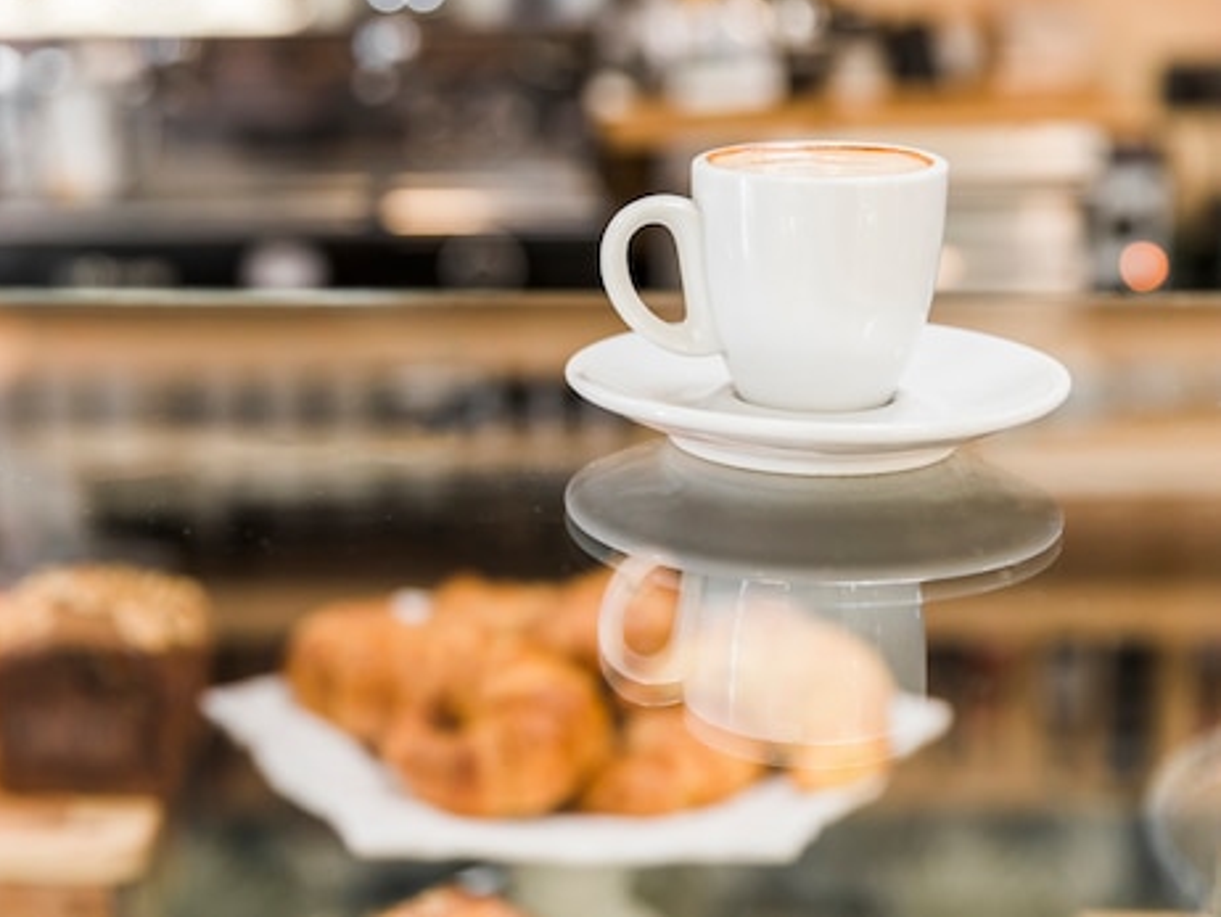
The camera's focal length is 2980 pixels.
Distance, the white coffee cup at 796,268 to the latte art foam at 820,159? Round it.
5 centimetres
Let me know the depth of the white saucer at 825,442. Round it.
80 centimetres
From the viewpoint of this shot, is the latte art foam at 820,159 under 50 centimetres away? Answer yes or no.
no
